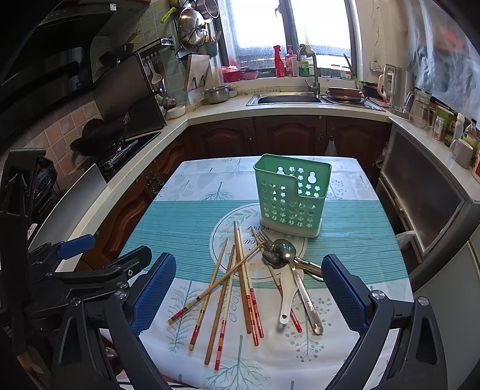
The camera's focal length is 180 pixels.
width (the green basket at x=292, y=196) (millimetres)	120
camera-nearest of the green basket at x=292, y=196 and the pale bamboo chopstick at x=222, y=251	green basket
